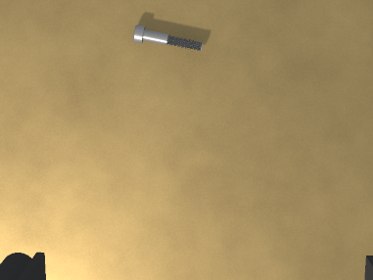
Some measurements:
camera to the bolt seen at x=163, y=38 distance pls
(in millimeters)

Roughly 325 mm

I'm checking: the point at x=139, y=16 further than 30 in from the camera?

Nope

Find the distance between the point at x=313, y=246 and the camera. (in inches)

Roughly 14.0 in

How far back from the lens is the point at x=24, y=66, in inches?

Roughly 13.3 in

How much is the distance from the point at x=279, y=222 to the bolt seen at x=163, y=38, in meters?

Roughly 0.124 m

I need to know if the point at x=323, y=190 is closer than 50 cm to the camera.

Yep

